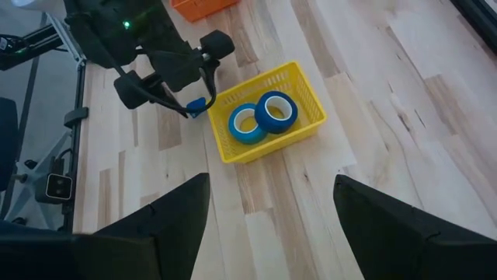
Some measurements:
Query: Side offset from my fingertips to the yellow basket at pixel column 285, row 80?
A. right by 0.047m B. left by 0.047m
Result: A.
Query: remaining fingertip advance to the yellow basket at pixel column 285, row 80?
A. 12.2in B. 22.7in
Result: A.
